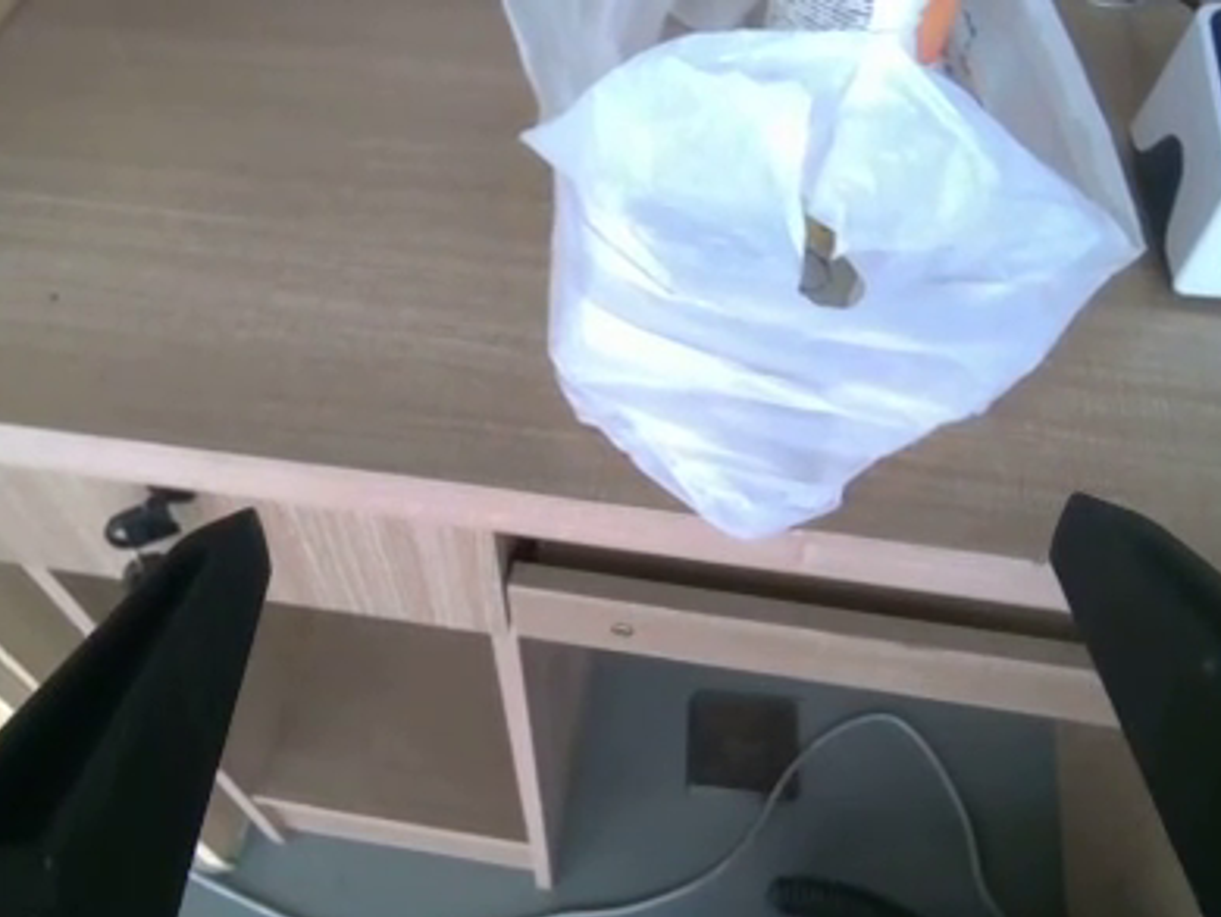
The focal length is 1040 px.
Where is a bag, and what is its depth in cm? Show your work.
Position in the image: (765, 361)
Edges: (523, 65), (975, 412)
Size in the image = √((975 − 523)² + (412 − 65)²) = 570 px
Physical size ≈ 18.8 cm
Depth = focal length × physical size ÷ size in the image = 1040 × 18.8 ÷ 570 = 34.3 cm
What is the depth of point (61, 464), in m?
0.404
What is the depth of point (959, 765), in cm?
101.6
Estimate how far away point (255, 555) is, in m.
0.127
